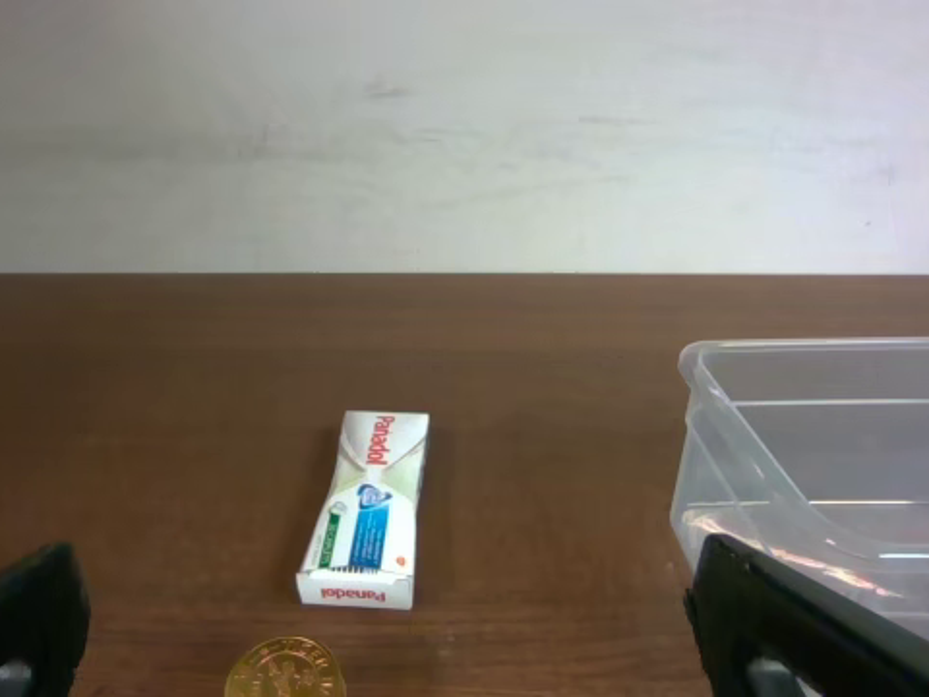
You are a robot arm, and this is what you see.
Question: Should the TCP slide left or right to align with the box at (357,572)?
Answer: left

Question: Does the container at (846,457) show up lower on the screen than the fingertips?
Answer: no

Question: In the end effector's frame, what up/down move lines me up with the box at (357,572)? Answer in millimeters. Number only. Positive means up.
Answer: -135

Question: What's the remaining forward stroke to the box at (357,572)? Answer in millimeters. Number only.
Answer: 132

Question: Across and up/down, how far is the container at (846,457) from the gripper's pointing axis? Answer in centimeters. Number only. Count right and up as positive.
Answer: 23.2, -11.8

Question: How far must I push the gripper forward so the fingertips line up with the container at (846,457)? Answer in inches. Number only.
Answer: 7.6

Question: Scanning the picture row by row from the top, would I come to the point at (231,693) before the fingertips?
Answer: no

